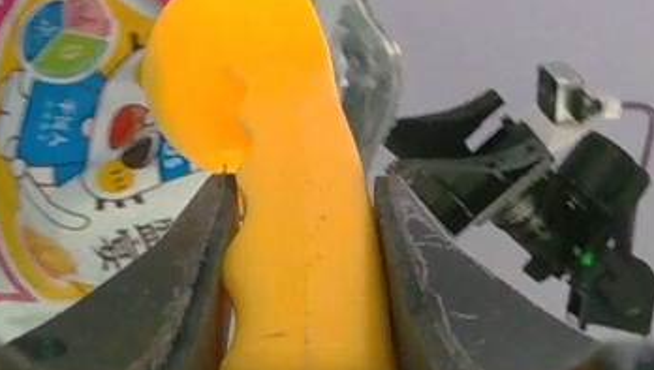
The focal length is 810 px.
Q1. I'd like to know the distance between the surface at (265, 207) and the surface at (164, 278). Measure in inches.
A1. Approx. 1.0 inches.

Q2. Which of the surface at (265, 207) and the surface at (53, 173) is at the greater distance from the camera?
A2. The surface at (53, 173).

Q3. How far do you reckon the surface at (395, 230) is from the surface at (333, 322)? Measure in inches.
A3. Approx. 0.7 inches.

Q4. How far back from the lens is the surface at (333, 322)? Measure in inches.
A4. Approx. 3.9 inches.

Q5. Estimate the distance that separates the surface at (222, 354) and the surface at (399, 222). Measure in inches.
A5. Approx. 1.2 inches.

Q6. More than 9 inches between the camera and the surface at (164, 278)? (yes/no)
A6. No.

